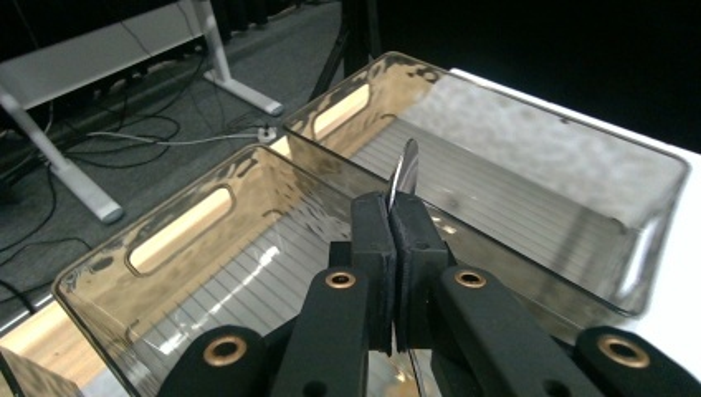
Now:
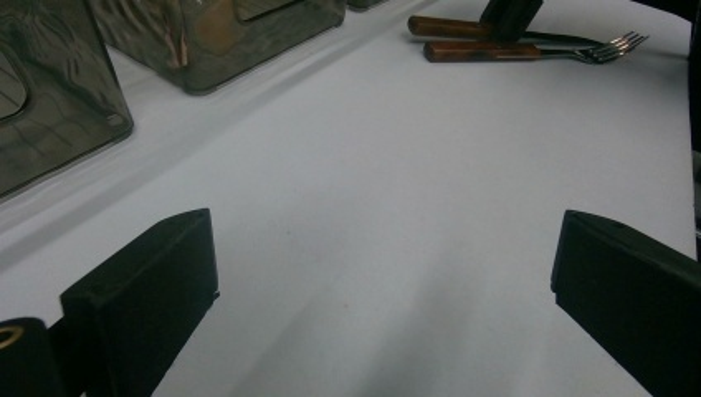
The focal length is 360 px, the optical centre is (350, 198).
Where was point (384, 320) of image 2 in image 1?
out of view
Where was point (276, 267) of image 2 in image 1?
out of view
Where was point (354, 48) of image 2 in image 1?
out of view
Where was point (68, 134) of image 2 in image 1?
out of view
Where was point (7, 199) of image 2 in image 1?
out of view
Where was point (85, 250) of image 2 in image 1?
out of view
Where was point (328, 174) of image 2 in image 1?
out of view
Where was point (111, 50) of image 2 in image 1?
out of view
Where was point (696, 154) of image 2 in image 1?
out of view
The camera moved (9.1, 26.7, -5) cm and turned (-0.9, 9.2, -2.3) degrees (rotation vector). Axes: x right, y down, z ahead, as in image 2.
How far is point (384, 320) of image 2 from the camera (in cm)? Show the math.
Same point in image 1: out of view, so can't triangulate
Depth ≈ 13.7 cm
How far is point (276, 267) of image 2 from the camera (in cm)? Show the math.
Same point in image 1: out of view, so can't triangulate
Depth ≈ 14.5 cm
